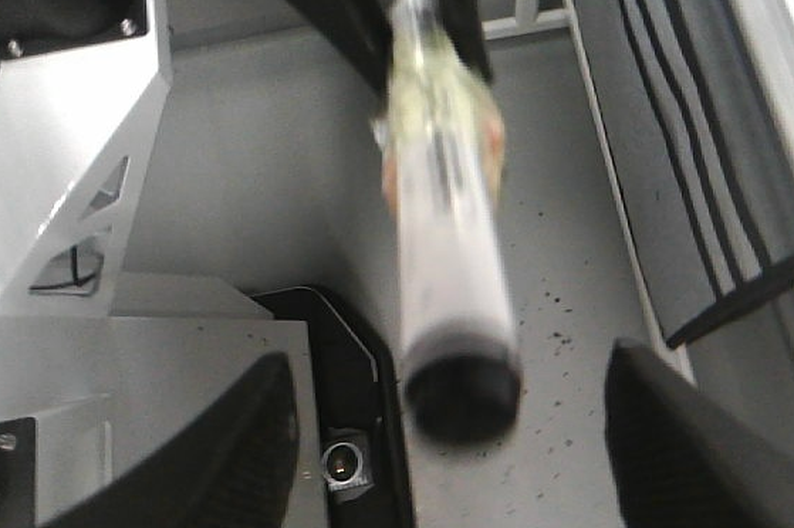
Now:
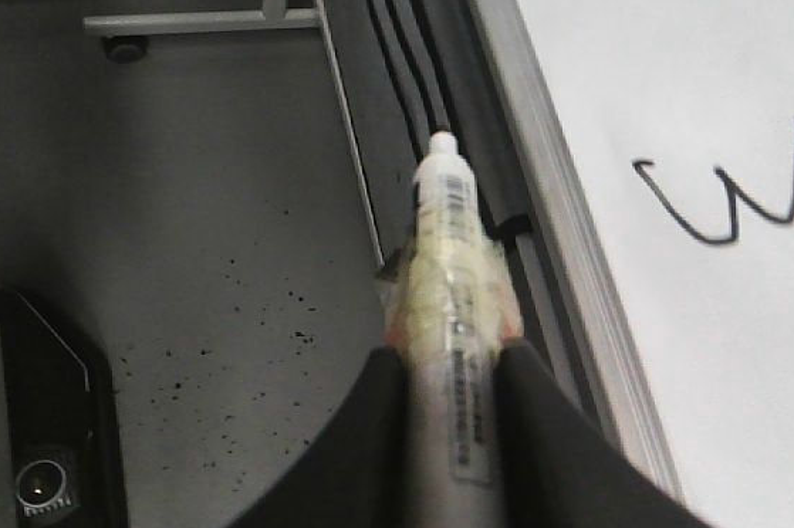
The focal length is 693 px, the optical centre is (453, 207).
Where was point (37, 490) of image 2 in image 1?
[340, 469]
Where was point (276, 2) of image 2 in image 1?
[527, 7]
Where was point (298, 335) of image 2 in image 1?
[557, 336]
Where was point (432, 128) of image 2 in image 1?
[695, 151]
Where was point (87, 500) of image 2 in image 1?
[379, 480]
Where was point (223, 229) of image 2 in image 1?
hidden
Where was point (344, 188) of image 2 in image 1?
[598, 187]
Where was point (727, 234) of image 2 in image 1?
out of view
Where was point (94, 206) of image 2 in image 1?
[375, 213]
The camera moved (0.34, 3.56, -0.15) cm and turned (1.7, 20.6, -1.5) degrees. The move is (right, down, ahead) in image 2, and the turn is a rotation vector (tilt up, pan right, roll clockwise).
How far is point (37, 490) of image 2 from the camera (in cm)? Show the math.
Same point in image 1: (340, 469)
Lens distortion: small
Without the rotation = (340, 469) rotated by (-1.7, -20.6, 1.5) degrees = (43, 525)
Shift in y = 525 - 490 = 35 px
Pixels from centre = 525 - 207 = 318 px
Depth = (focal length * move down - pixels from centre * move ahead) / shift = (693 * 3.56 - 318 * (-0.15)) / 35 = (2467.08 - (-47.7)) / 35 = 2514.78 / 35 = 71.9 cm
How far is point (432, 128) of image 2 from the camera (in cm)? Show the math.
Same point in image 1: (695, 151)
Lens distortion: small
Without the rotation = (695, 151) rotated by (-1.7, -20.6, 1.5) degrees = (438, 177)
Shift in y = 177 - 128 = 49 px
Pixels from centre = 177 - 207 = -30 px
Depth = (focal length * move down - pixels from centre * move ahead) / shift = (693 * 3.56 - (-30) * (-0.15)) / 49 = (2467.08 - 4.5) / 49 = 2462.58 / 49 = 50.3 cm
